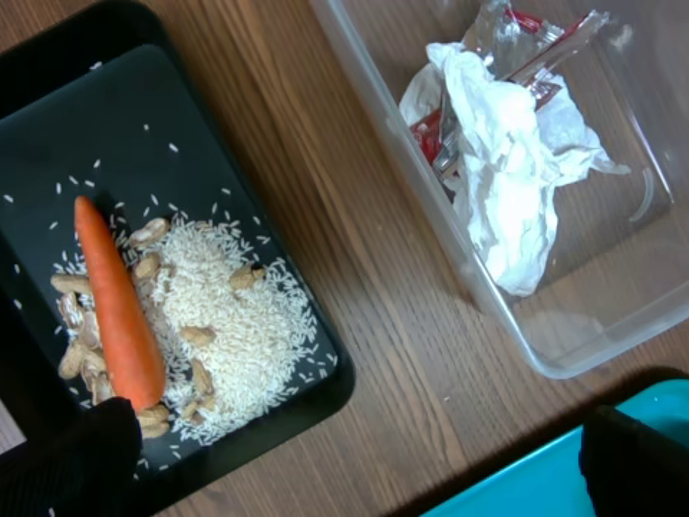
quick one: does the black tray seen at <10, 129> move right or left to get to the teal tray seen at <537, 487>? right
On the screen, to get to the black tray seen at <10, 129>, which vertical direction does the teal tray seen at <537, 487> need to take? up
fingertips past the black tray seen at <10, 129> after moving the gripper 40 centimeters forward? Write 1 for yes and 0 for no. 1
